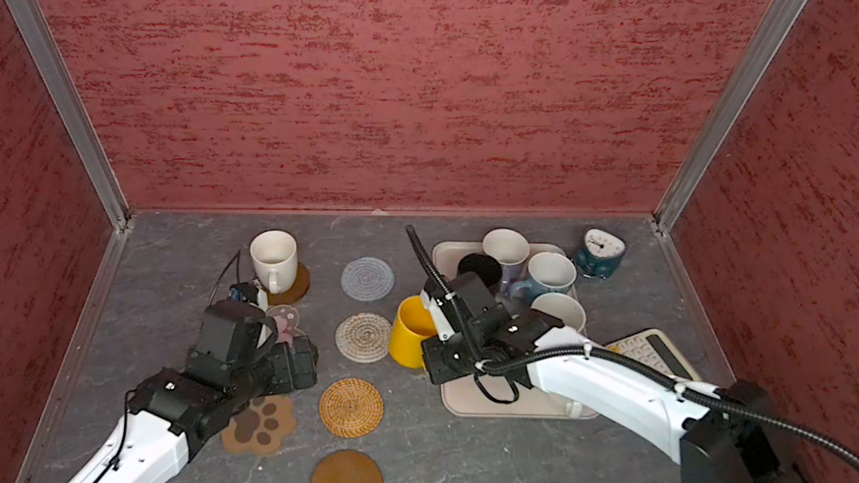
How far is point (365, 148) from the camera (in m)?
1.139
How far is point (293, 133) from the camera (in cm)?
110.3
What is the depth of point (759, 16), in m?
0.927
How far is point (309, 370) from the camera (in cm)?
73.6
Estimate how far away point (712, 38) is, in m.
0.960
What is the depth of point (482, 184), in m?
1.203
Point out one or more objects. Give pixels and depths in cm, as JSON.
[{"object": "white mug with handle", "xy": [274, 252], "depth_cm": 107.0}, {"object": "teal cat mug", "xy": [599, 256], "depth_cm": 111.3}]
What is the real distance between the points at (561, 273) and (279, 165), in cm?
59.3
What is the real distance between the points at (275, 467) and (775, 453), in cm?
66.1
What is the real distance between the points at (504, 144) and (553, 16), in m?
0.261
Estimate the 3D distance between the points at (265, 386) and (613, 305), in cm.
71.7
